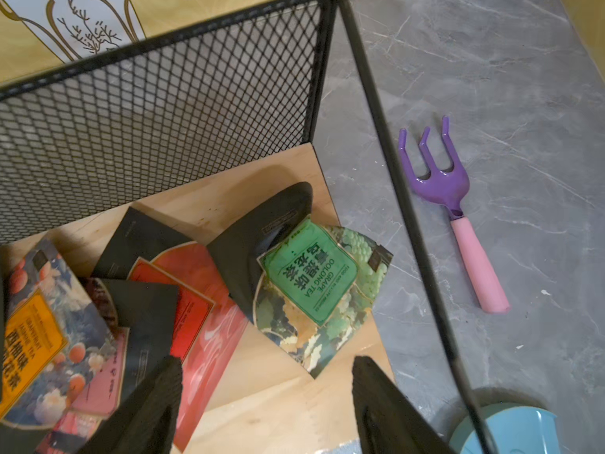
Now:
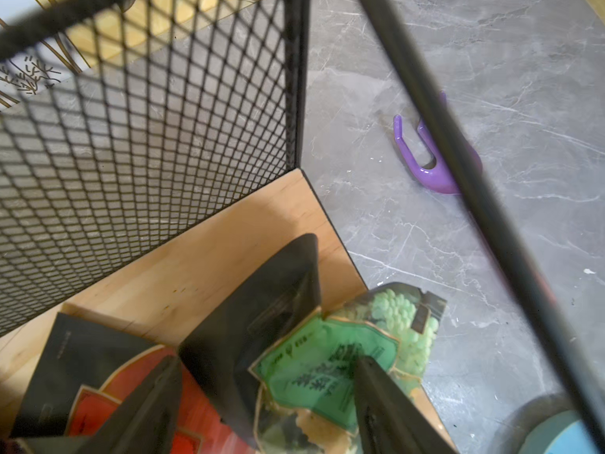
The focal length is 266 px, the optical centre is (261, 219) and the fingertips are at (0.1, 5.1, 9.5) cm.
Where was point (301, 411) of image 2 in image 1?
[287, 300]
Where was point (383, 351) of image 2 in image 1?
[348, 269]
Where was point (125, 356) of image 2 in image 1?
[170, 244]
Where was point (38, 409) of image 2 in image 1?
[109, 265]
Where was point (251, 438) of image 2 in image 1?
[250, 306]
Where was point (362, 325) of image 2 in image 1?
[335, 241]
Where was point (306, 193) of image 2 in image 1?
[313, 161]
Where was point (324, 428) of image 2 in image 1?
[300, 317]
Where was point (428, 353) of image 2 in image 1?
[379, 288]
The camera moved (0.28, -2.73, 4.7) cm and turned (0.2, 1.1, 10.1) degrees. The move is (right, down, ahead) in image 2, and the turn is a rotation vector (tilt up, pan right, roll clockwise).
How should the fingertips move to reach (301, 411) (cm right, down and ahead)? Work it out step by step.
Same point in image 1: (287, 300)
Lens distortion: small
With the camera's turn undone = (287, 300) rotated by (-0.2, -1.1, -10.1) degrees = (296, 295)
Parallax in y = 295 - 411 = -116 px
Pixels from centre = 295 - 219 = 76 px
Depth = (focal length · move down - pixels from centre · move ahead) / parallax = (266 · (-2.73) - 76 · 4.7) / (-116) = (-726.18 - 357.2) / (-116) = -1083.38 / (-116) = 9.3 cm
Right of the camera ≈ 1.4 cm
Down from the camera ≈ 6.3 cm
From the fingertips = (right, down, depth) - fingertips = (1.4, 6.3, 9.3) - (0.1, 5.1, 9.5) = (1.3, 1.2, -0.2) cm
If I closed now, would that point be between the fingertips? yes
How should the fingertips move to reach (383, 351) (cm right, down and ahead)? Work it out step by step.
Same point in image 1: (348, 269)
Lens distortion: small
With the camera's turn undone = (348, 269) rotated by (-0.2, -1.1, -10.1) degrees = (350, 254)
Parallax in y = 254 - 351 = -97 px
Pixels from centre = 254 - 219 = 35 px
Depth = (focal length · move down - pixels from centre · move ahead) / parallax = (266 · (-2.73) - 35 · 4.7) / (-97) = (-726.18 - 164.5) / (-97) = -890.68 / (-97) = 9.2 cm
Right of the camera ≈ 4.2 cm
Down from the camera ≈ 4.3 cm
From the fingertips = (right, down, depth) - fingertips = (4.2, 4.3, 9.2) - (0.1, 5.1, 9.5) = (4.1, -0.8, -0.3) cm
If I closed now, would that point be between the fingertips? maybe
